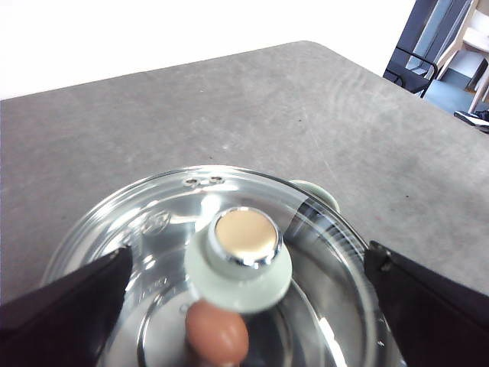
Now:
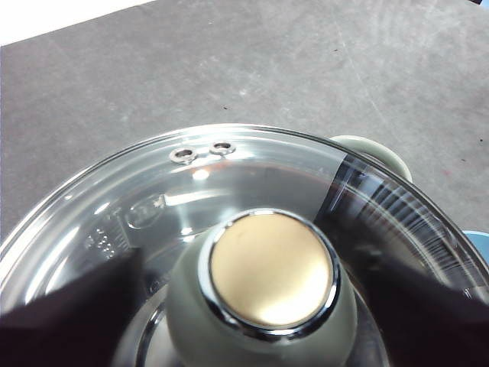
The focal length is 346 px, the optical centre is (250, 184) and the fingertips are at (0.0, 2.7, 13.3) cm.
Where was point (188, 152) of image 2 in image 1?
[194, 181]
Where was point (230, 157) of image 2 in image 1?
[221, 187]
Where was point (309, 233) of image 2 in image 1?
[267, 221]
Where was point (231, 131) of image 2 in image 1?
[222, 170]
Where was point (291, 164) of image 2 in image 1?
[261, 196]
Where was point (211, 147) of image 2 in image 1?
[209, 178]
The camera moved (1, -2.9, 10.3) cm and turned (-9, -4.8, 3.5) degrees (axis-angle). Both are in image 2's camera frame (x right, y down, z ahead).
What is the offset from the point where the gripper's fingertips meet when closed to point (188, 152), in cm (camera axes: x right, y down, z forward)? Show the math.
In image 1: (194, 181)
Lens distortion: small
Without the rotation = (194, 181) rotated by (9, 4.8, -3.5) degrees = (221, 129)
Disparity in x = 221 - 188 = 33 px
Pixels from centre = 221 - 250 = -29 px
Depth = (focal length · move right - pixels from centre · move ahead) / disparity = (346 · 1 - (-29) · 10.3) / 33 = (346 - (-298.7)) / 33 = 644.7 / 33 = 19.5 cm
Right of the camera = (x - centre x) · depth / focal length = (188 - 250) · 19.5 / 346 = -3.5 cm
Down from the camera = (y - centre y) · depth / focal length = (152 - 184) · 19.5 / 346 = -1.8 cm
From the fingertips = (right, down, depth) - fingertips = (-3.5, -1.8, 19.5) - (0.0, 2.7, 13.3) = (-3.5, -4.5, 6.2) cm
Between the fingers? no
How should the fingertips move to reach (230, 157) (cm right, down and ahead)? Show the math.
In image 1: (221, 187)
Lens distortion: small
Without the rotation = (221, 187) rotated by (9, 4.8, -3.5) degrees = (249, 133)
Disparity in y = 133 - 157 = -24 px
Pixels from centre = 133 - 184 = -51 px
Depth = (focal length · move down - pixels from centre · move ahead) / disparity = (346 · (-2.9) - (-51) · 10.3) / (-24) = (-1003.4 - (-525.3)) / (-24) = -478.1 / (-24) = 19.9 cm
Right of the camera = (x - centre x) · depth / focal length = (230 - 250) · 19.9 / 346 = -1.2 cm
Down from the camera = (y - centre y) · depth / focal length = (157 - 184) · 19.9 / 346 = -1.6 cm
From the fingertips = (right, down, depth) - fingertips = (-1.2, -1.6, 19.9) - (0.0, 2.7, 13.3) = (-1.2, -4.3, 6.6) cm
Between the fingers? no
